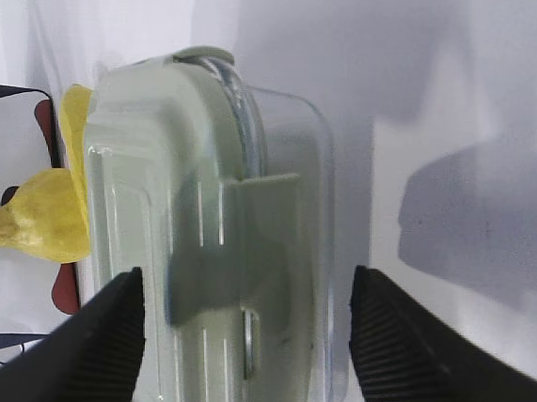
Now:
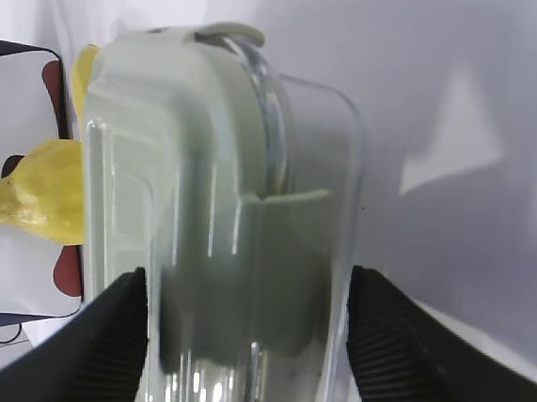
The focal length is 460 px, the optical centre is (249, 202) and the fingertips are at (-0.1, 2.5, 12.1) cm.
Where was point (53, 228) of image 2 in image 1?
[49, 247]
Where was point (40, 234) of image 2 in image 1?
[38, 254]
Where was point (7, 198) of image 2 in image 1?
[6, 223]
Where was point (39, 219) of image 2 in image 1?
[37, 240]
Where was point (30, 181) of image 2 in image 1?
[27, 206]
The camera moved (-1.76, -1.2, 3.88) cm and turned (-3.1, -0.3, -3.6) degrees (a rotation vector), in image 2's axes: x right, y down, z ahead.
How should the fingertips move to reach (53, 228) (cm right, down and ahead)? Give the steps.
In image 1: (49, 247)
Lens distortion: small
Corrected for the turn = (49, 247) rotated by (3.1, 0.3, 3.6) degrees = (51, 209)
Disparity in y = 209 − 228 = -19 px
Pixels from centre = 209 − 202 = 7 px
Depth = (focal length × move down − pixels from centre × move ahead) / disparity = (460 × (-1.2) − 7 × 3.88) / (-19) = (-552 − 27.16) / (-19) = -579.16 / (-19) = 30.5 cm
Right of the camera = (x − centre x) × depth / focal length = (53 − 249) × 30.5 / 460 = -13.0 cm
Down from the camera = (y − centre y) × depth / focal length = (228 − 202) × 30.5 / 460 = 1.7 cm
From the fingertips = (right, down, depth) − fingertips = (-13.0, 1.7, 30.5) − (-0.1, 2.5, 12.1) = (-12.9, -0.8, 18.4) cm
Is that point where the fingertips would close? no
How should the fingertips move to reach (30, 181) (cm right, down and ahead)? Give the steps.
In image 1: (27, 206)
Lens distortion: small
Corrected for the turn = (27, 206) rotated by (3.1, 0.3, 3.6) degrees = (31, 167)
Disparity in y = 167 − 181 = -14 px
Pixels from centre = 167 − 202 = -35 px
Depth = (focal length × move down − pixels from centre × move ahead) / disparity = (460 × (-1.2) − (-35) × 3.88) / (-14) = (-552 − (-135.8)) / (-14) = -416.2 / (-14) = 29.7 cm
Right of the camera ≈ -14.0 cm
Down from the camera ≈ -1.3 cm
From the fingertips = (right, down, depth) − fingertips = (-14.0, -1.3, 29.7) − (-0.1, 2.5, 12.1) = (-13.9, -3.8, 17.6) cm
Is that point where the fingertips would close? no
